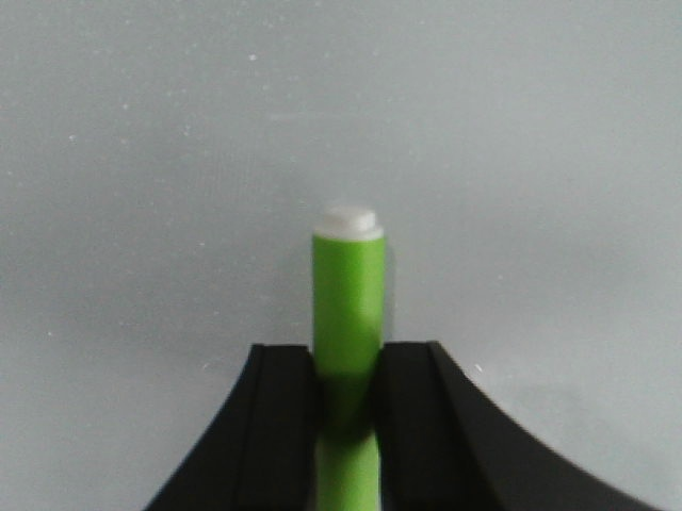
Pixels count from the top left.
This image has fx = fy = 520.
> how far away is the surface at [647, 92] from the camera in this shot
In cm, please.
11.2 centimeters
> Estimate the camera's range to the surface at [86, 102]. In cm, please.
11.6 centimeters
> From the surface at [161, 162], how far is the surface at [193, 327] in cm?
3.9 centimeters
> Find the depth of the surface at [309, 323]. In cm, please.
12.3 centimeters
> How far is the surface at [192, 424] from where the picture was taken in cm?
12.9 centimeters
